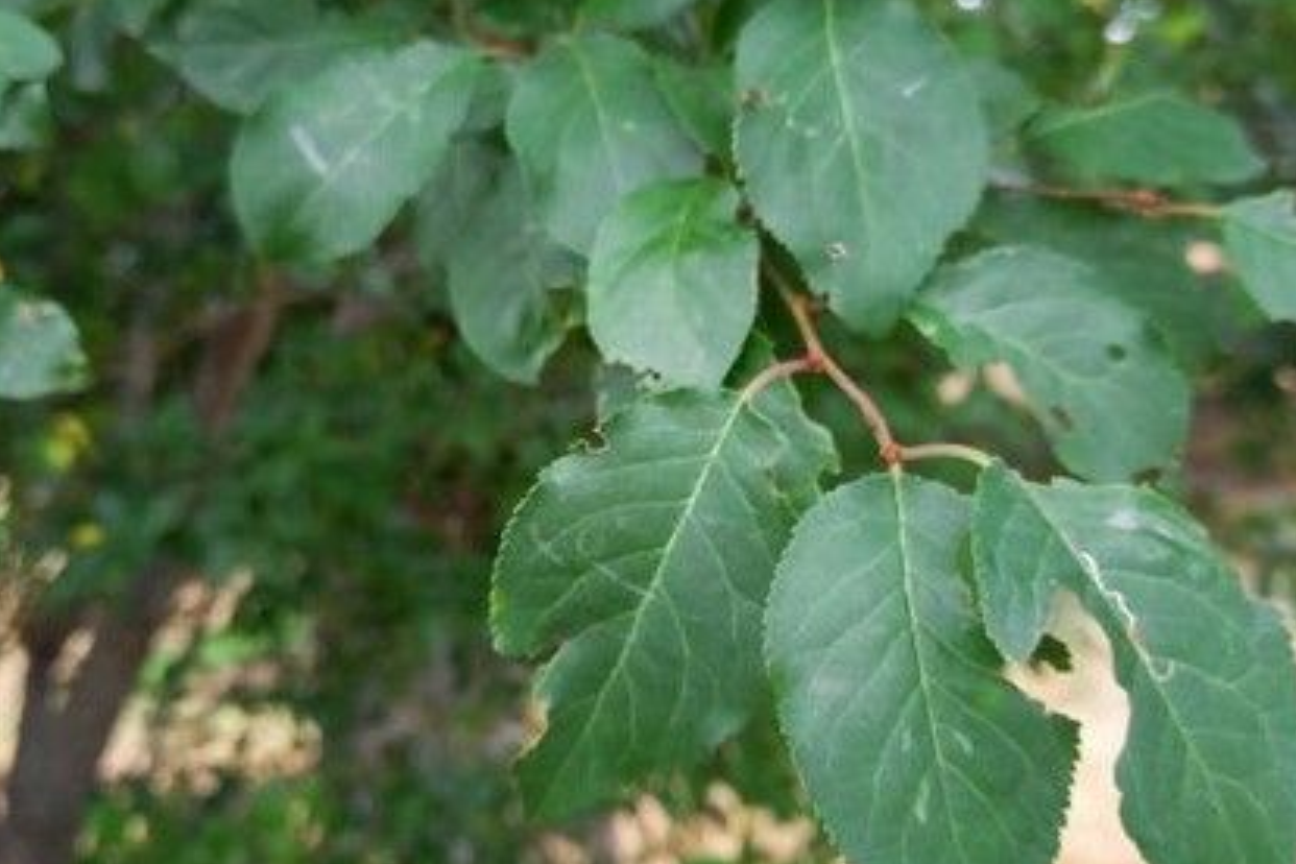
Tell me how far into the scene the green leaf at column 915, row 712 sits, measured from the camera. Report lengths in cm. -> The depth is 26.2 cm.
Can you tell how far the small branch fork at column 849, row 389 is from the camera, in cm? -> 28.8 cm or so.
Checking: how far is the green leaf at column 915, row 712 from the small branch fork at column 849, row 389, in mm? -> Approximately 40 mm.
